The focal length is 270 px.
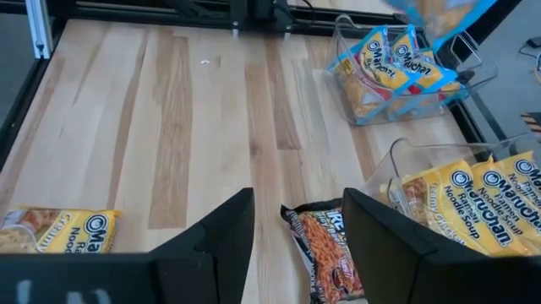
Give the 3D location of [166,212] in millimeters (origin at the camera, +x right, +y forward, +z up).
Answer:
(-140, 356, -77)

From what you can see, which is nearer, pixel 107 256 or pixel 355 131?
pixel 107 256

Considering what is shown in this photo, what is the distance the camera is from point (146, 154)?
393 millimetres

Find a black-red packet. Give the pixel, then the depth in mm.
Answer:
(325, 245), 318 mm

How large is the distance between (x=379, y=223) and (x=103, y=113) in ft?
1.49

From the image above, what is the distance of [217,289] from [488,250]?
38.4cm

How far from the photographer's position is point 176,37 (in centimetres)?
52.7

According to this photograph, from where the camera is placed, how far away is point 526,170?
382 millimetres

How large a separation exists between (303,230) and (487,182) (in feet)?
0.88

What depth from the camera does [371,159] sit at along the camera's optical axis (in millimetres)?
457

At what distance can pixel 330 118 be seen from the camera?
48.8 centimetres

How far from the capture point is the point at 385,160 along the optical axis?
429 millimetres

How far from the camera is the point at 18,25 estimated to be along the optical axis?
19.04 inches

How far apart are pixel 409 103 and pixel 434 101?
0.05m

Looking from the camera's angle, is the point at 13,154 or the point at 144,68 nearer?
the point at 13,154

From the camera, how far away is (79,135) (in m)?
0.39

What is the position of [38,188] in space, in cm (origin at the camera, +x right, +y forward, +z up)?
(-30.1, 34.5, -4.5)

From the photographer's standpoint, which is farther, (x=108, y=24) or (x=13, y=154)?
(x=108, y=24)
